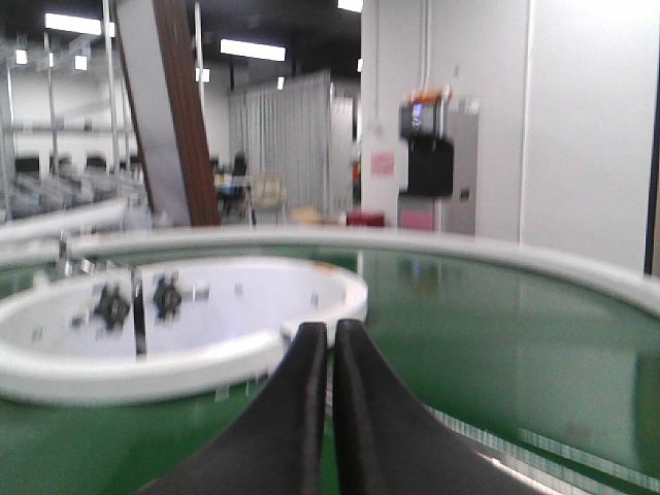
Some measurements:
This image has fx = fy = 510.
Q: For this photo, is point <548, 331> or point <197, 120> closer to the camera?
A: point <548, 331>
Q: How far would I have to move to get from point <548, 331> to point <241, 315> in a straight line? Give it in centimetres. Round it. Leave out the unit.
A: 64
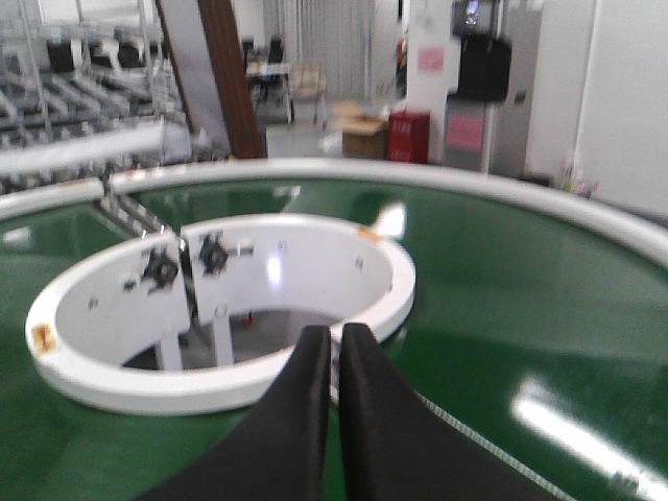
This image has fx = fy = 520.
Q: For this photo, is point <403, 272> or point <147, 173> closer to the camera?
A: point <403, 272>
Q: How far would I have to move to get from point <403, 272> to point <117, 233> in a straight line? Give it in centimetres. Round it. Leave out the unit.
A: 70
